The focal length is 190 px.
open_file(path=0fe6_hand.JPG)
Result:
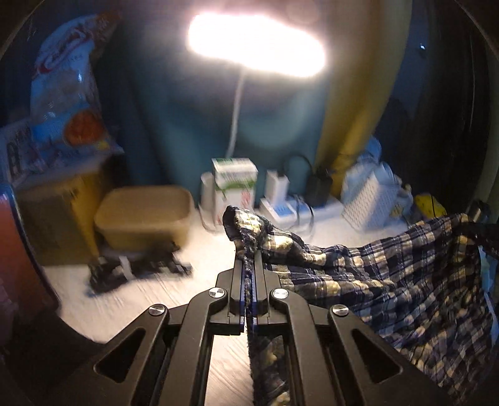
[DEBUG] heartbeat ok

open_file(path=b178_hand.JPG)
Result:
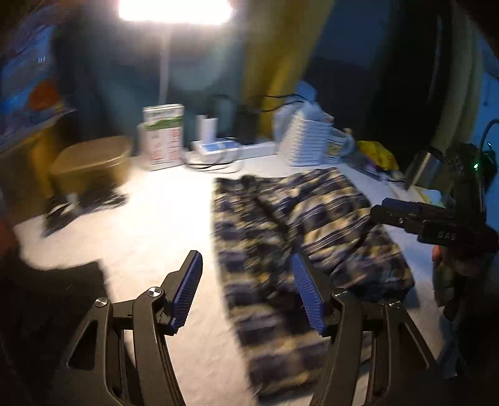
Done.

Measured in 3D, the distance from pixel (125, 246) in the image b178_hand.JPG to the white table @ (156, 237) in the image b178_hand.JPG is 4 cm.
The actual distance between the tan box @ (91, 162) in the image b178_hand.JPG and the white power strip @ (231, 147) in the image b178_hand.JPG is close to 27 cm.
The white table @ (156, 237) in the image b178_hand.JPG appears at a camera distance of 22 cm.
